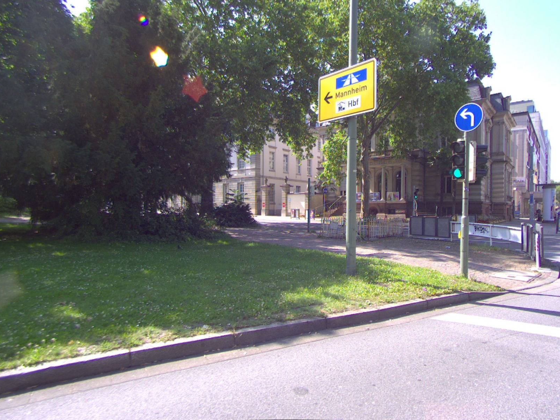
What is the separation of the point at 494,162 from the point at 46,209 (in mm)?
42301

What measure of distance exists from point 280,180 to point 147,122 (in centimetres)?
4427

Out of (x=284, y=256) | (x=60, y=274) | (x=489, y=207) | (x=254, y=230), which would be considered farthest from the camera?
(x=489, y=207)

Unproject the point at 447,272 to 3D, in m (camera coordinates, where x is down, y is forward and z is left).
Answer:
(1.34, 7.55, -3.74)

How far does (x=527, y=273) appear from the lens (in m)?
8.48

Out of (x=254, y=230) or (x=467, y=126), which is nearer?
(x=467, y=126)

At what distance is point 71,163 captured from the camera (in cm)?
918

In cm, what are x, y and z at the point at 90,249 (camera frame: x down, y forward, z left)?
(100, 929, 503)

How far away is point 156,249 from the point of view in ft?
31.7

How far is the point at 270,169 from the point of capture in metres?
52.5

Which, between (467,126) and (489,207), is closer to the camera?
(467,126)

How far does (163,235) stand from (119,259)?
4336mm

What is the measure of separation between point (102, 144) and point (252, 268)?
5.73 metres

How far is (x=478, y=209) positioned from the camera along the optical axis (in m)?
34.4

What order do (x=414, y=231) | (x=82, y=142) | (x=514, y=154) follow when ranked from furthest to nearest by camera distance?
1. (x=514, y=154)
2. (x=414, y=231)
3. (x=82, y=142)

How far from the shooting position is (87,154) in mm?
9893

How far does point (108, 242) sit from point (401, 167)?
31.1m

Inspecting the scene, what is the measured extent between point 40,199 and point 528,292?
15.9 metres

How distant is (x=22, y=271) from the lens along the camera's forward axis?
6511mm

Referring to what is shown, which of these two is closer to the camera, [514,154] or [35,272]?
[35,272]

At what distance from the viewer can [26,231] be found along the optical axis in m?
14.2

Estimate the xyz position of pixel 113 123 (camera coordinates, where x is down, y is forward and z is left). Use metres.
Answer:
(-2.27, 9.61, 4.56)

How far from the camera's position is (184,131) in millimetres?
11512
